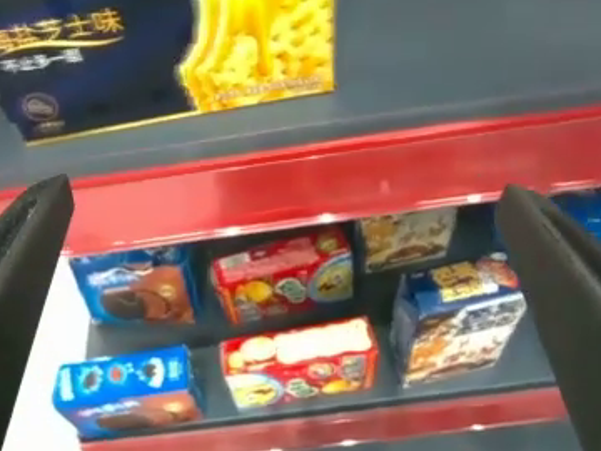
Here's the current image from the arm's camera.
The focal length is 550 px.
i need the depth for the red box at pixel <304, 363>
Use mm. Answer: I'd estimate 542 millimetres.
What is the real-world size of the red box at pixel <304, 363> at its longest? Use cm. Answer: Maybe 15.0 centimetres.
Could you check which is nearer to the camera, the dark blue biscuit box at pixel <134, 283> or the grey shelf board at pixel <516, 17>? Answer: Looks like the grey shelf board.
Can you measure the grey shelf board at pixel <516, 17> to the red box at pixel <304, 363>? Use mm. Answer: 360 millimetres
